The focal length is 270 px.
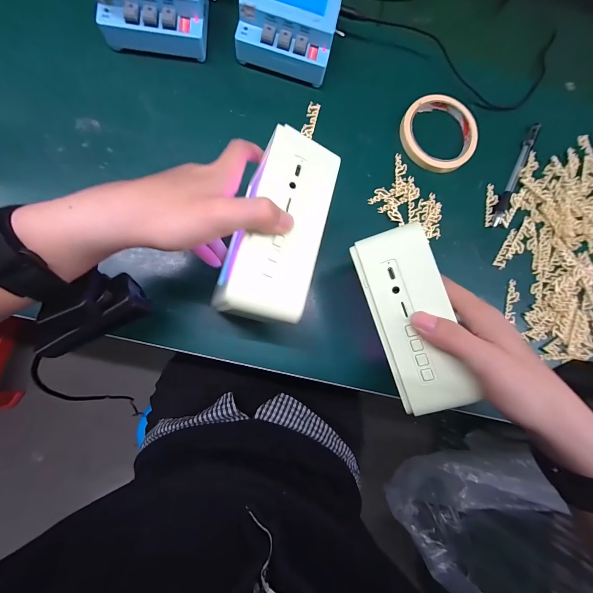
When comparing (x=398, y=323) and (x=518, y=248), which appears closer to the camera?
(x=398, y=323)

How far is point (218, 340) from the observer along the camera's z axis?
0.964 feet

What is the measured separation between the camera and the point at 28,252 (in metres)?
0.145

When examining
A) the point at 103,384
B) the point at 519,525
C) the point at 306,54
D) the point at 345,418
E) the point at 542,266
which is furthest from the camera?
the point at 103,384

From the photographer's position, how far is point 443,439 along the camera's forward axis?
3.241ft

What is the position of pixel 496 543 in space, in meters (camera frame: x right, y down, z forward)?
(0.451, 0.556, 0.615)

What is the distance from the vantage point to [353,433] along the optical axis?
468 mm

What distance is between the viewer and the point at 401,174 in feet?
1.063

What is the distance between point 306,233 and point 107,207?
12.0cm

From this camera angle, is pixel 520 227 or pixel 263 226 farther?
pixel 520 227

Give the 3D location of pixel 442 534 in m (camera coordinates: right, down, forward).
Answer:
(0.315, 0.513, 0.590)

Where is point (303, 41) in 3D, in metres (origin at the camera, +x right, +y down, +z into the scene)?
(0.008, -0.274, 0.294)

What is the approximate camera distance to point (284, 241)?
0.189 meters

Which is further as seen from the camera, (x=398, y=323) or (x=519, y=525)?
(x=519, y=525)

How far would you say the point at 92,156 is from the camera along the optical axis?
286mm

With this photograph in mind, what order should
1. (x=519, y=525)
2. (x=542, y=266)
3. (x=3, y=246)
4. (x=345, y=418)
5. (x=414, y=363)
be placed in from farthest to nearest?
(x=519, y=525)
(x=345, y=418)
(x=542, y=266)
(x=414, y=363)
(x=3, y=246)

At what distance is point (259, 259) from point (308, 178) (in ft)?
0.237

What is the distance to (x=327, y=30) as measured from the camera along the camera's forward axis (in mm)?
285

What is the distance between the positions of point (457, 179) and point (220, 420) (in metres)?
0.423

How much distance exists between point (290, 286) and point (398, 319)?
0.084 m

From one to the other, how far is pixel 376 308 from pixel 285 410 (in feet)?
0.741

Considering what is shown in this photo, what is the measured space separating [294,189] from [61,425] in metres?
1.385

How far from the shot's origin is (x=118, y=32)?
28.2 cm
